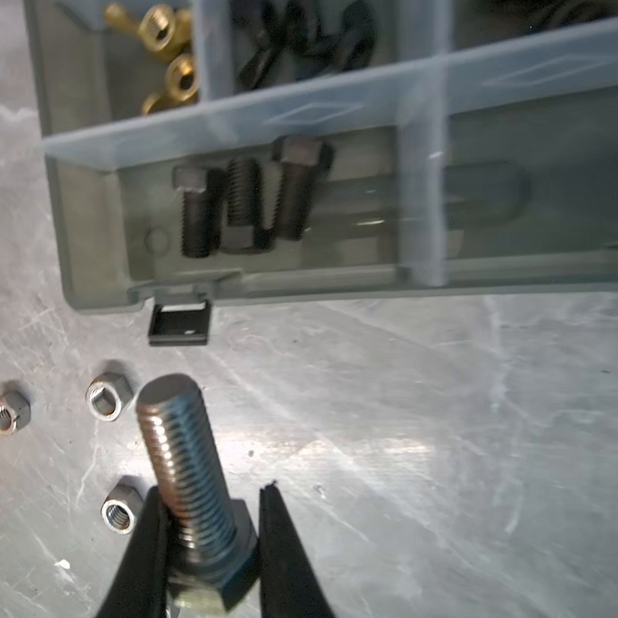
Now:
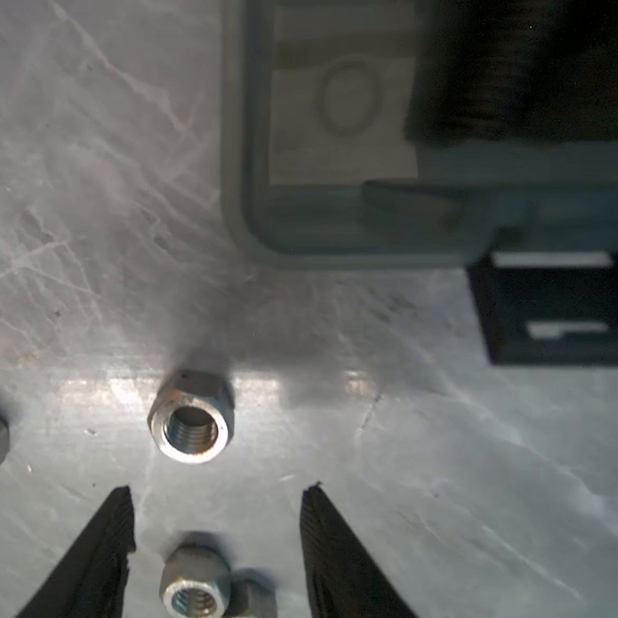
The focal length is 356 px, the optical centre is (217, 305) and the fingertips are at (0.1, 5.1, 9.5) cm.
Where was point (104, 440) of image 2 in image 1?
[73, 413]
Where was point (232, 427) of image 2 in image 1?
[128, 400]
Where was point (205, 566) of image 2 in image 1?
[125, 494]
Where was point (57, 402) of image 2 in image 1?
[51, 391]
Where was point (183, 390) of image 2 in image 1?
[100, 381]
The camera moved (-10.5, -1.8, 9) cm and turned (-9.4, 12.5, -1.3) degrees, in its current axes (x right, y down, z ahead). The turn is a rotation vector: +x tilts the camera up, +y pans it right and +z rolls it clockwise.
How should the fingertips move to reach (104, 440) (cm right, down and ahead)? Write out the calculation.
In image 1: (73, 413)
Lens distortion: small
With the camera's turn undone = (73, 413) rotated by (9.4, -12.5, 1.3) degrees = (-22, 356)
Disparity in x = -22 - 104 = -126 px
Pixels from centre = -22 - 217 = -239 px
Depth = (focal length × move right - pixels from centre × move ahead) / disparity = (356 × (-10.5) - (-239) × 9) / (-126) = (-3738 - (-2151)) / (-126) = -1587 / (-126) = 12.6 cm
Right of the camera ≈ -4.0 cm
Down from the camera ≈ 4.5 cm
From the fingertips = (right, down, depth) - fingertips = (-4.0, 4.5, 12.6) - (0.1, 5.1, 9.5) = (-4.1, -0.6, 3.1) cm
Between the fingers? no
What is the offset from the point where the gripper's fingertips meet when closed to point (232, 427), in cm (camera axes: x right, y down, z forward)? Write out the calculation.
In image 1: (128, 400)
Lens distortion: small
With the camera's turn undone = (128, 400) rotated by (9.4, -12.5, 1.3) degrees = (42, 342)
Disparity in x = 42 - 232 = -190 px
Pixels from centre = 42 - 217 = -175 px
Depth = (focal length × move right - pixels from centre × move ahead) / disparity = (356 × (-10.5) - (-175) × 9) / (-190) = (-3738 - (-1575)) / (-190) = -2163 / (-190) = 11.4 cm
Right of the camera ≈ 0.5 cm
Down from the camera ≈ 3.6 cm
From the fingertips = (right, down, depth) - fingertips = (0.5, 3.6, 11.4) - (0.1, 5.1, 9.5) = (0.4, -1.5, 1.9) cm
Between the fingers? no
